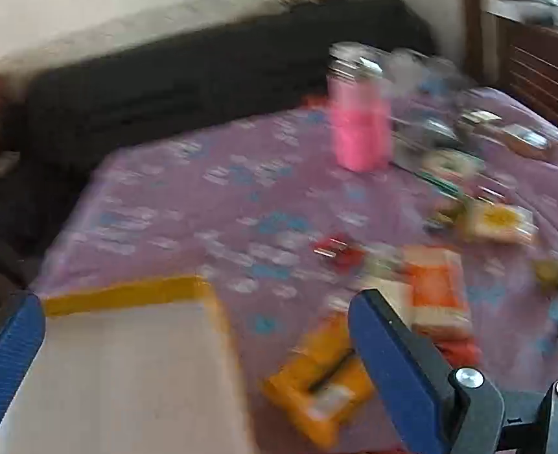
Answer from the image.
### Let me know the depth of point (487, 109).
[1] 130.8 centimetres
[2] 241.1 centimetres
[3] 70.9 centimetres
3

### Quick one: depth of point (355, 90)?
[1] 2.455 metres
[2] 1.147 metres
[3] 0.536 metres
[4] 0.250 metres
3

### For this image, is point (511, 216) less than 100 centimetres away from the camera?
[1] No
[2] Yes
2

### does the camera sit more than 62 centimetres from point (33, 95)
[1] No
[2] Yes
2

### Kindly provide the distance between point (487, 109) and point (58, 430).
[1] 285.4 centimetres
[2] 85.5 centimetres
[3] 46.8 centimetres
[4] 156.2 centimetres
2

